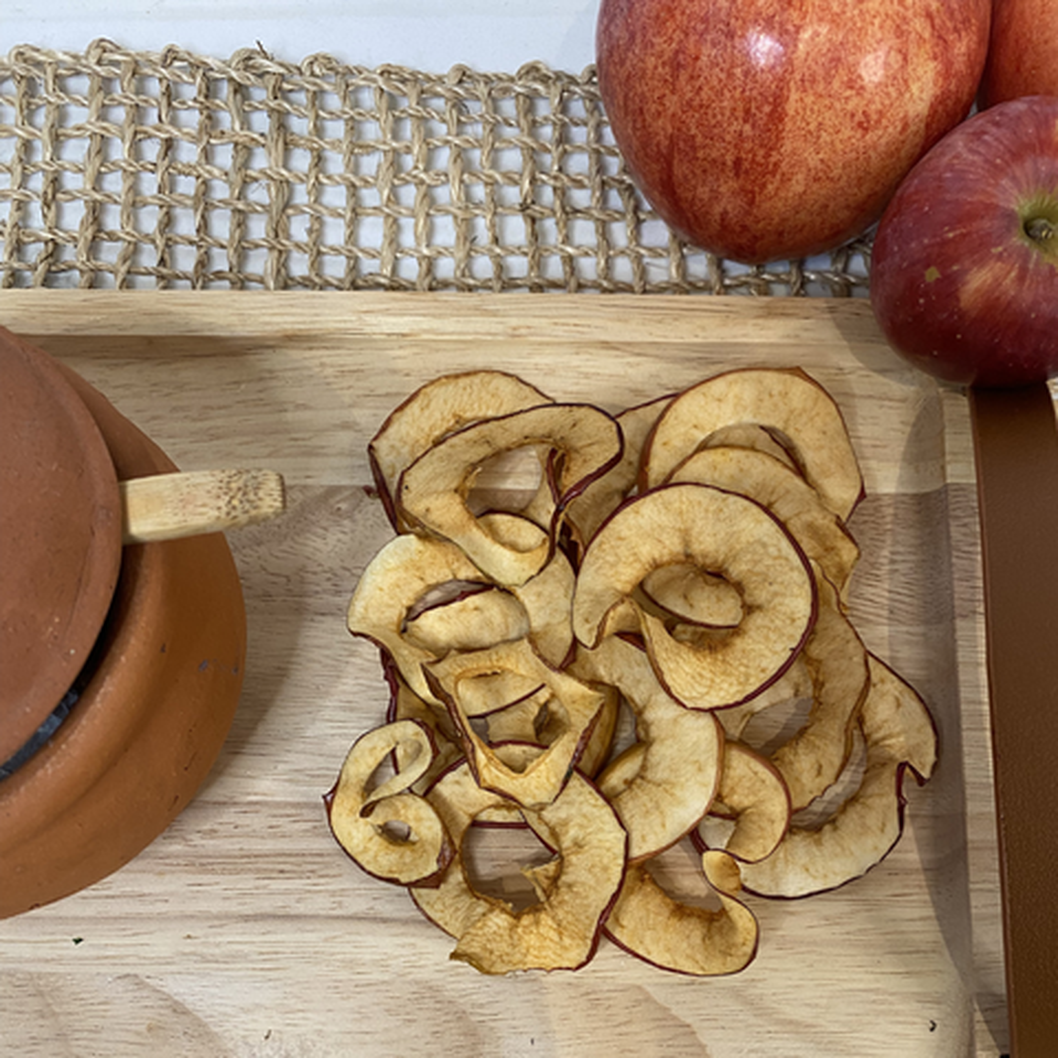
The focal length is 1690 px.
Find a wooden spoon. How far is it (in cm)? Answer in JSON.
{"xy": [197, 503], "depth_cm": 37.3}
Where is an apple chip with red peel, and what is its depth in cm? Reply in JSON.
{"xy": [713, 552], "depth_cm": 45.3}
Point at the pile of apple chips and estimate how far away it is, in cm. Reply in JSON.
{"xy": [609, 631], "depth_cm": 45.3}
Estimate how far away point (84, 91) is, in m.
0.53
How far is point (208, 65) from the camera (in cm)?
52.7
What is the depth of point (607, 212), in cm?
52.0
